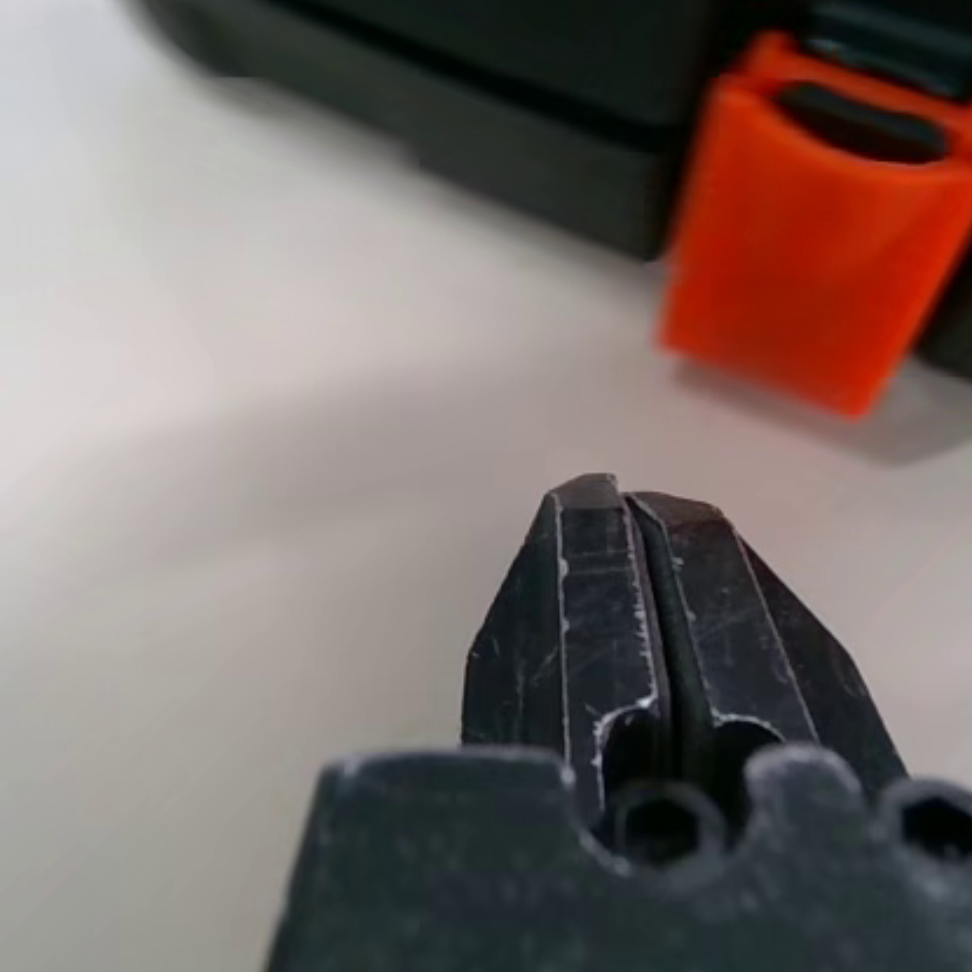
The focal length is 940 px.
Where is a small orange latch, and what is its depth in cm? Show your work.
Pixel: (827, 226)
Edge pixels: (773, 385), (875, 79)
Span in the image = √((875 − 773)² + (385 − 79)²) = 323 px
True span ≈ 3.5 cm
Depth = focal length × true span ÷ span in the image = 940 × 3.5 ÷ 323 = 10.2 cm
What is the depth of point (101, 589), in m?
0.115
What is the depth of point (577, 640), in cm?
6.6
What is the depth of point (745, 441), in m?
0.119
